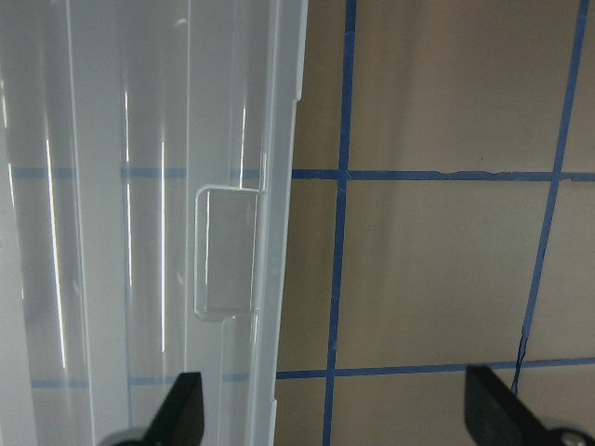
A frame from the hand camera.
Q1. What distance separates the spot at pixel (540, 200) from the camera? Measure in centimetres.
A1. 48.1 cm

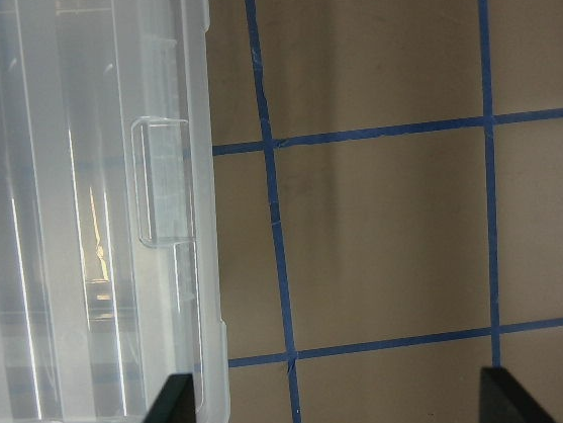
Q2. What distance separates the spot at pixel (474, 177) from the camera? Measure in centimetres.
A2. 50.2 cm

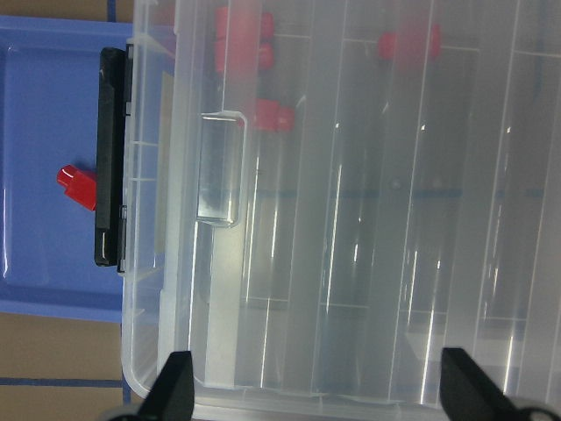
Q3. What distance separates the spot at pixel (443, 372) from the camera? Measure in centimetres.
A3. 14.3 cm

